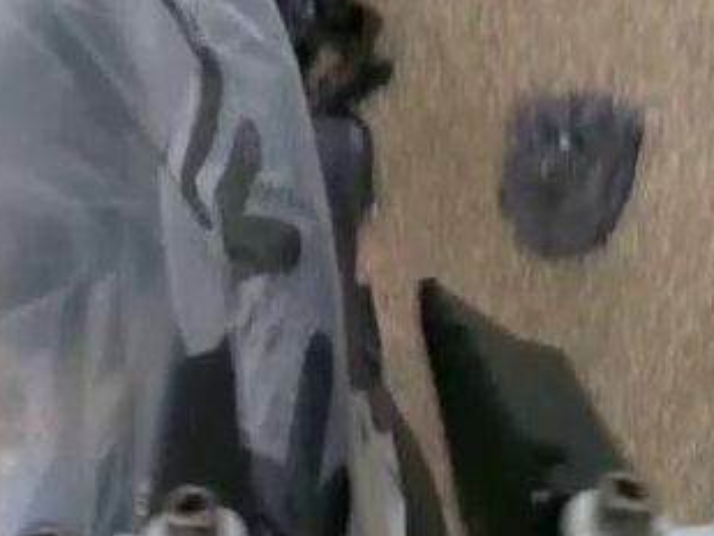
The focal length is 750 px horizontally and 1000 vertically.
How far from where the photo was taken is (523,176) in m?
0.35

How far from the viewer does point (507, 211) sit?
1.151 ft

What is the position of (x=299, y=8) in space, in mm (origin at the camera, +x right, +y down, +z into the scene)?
(-33, -107, 419)

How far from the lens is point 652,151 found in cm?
33.4

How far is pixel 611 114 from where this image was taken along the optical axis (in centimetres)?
34.5

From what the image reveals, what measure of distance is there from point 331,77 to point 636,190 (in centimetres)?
15.6

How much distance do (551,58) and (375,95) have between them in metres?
0.09

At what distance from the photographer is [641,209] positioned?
1.082ft

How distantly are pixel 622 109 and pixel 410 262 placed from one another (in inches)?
4.10

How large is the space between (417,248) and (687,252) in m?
0.11

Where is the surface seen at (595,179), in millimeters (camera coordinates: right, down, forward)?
(102, -28, 340)

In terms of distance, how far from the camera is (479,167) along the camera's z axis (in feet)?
1.19

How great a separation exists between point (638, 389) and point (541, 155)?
0.09 metres

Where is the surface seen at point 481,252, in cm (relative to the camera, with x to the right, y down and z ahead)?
(5.6, -0.5, 35.2)

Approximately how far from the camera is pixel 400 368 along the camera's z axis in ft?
1.17

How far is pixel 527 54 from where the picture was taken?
0.37m

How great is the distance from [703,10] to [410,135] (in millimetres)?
131

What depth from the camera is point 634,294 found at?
0.32 metres
